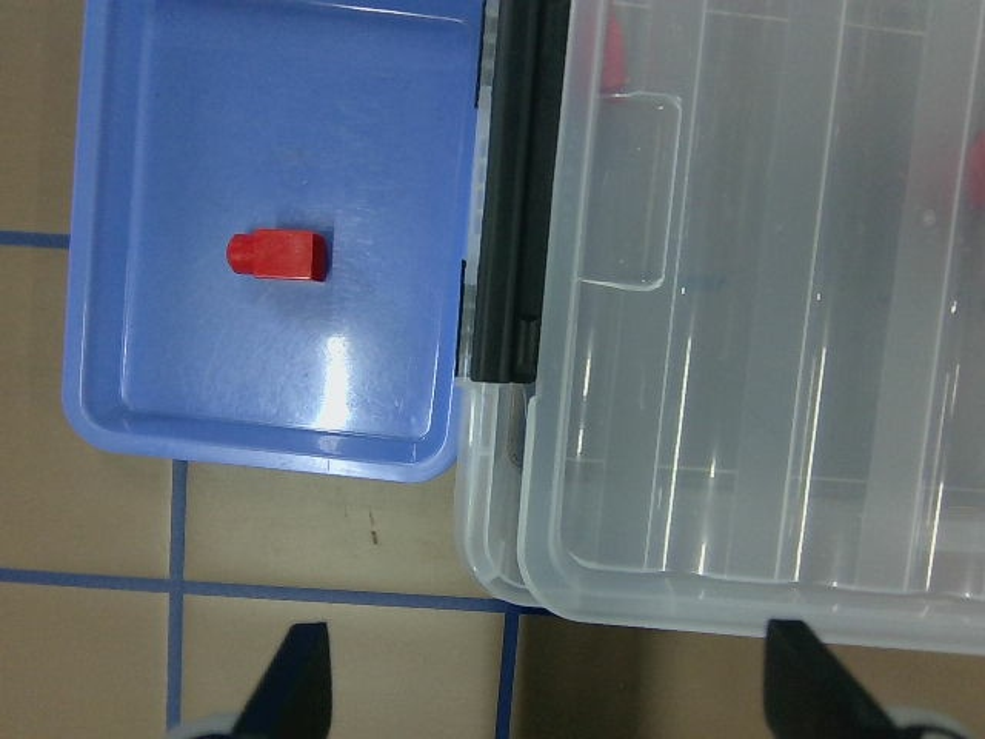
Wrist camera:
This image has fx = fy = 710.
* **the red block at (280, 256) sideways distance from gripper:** left 6.0in
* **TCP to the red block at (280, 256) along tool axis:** 12.2in
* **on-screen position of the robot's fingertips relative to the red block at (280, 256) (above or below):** below
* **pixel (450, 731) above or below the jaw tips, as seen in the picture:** below
